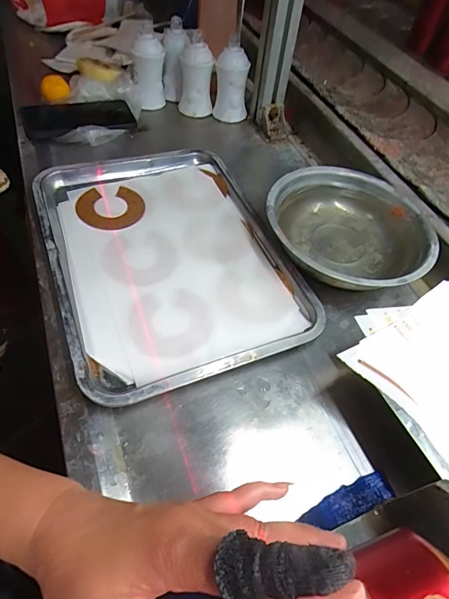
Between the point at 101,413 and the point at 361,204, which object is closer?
the point at 101,413

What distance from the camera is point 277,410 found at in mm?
361

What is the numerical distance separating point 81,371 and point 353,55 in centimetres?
88.3

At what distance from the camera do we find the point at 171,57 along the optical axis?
64.1 centimetres

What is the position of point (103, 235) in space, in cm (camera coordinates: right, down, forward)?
(-14.8, -7.8, 46.6)

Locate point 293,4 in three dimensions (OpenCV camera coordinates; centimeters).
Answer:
(9.6, -41.1, 53.3)

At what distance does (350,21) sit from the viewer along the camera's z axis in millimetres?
1103

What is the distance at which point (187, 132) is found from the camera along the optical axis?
0.66 m

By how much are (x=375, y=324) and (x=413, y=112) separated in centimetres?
54.5

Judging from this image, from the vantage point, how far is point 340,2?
44.27 inches

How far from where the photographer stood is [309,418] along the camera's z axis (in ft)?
1.19

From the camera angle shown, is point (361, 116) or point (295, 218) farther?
point (361, 116)

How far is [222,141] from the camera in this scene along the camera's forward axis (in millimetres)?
662

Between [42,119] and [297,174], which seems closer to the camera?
[297,174]

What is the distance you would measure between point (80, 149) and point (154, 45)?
0.20 metres

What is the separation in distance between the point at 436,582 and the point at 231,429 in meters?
0.19

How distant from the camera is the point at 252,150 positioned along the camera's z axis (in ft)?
2.15

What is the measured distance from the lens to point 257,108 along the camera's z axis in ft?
2.15

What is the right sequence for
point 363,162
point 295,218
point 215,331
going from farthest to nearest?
point 363,162, point 295,218, point 215,331

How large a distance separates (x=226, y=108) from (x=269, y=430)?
21.23 inches

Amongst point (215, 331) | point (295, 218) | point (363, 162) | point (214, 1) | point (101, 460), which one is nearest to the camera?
point (101, 460)

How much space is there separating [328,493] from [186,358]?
16.9 centimetres

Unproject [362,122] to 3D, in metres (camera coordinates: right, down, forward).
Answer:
(0.238, -0.306, 0.660)
